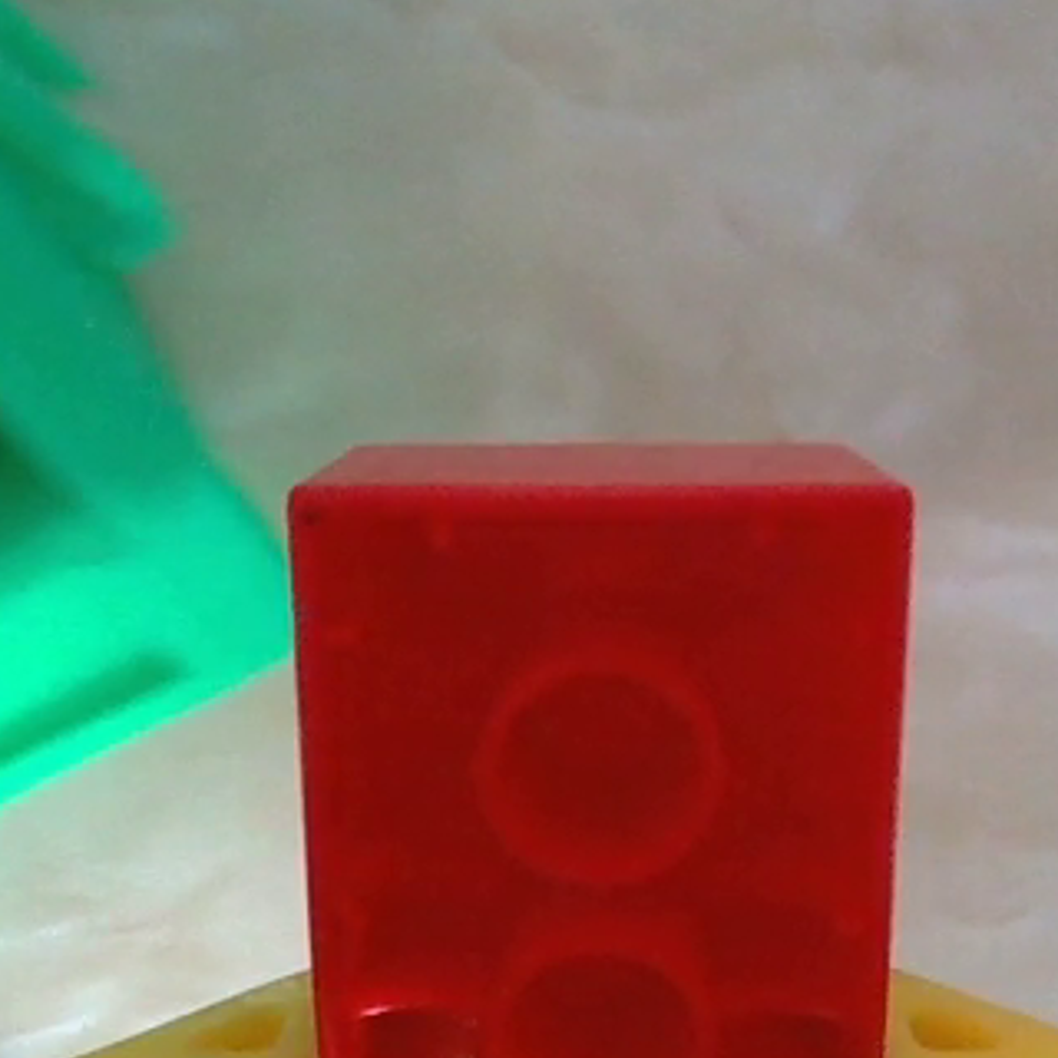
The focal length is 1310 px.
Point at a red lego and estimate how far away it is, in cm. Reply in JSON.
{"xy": [606, 669], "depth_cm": 5.7}
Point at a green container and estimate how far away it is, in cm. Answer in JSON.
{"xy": [47, 580], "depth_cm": 11.9}
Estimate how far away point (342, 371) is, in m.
0.16
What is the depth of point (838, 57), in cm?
16.0
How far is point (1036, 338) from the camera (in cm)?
16.0
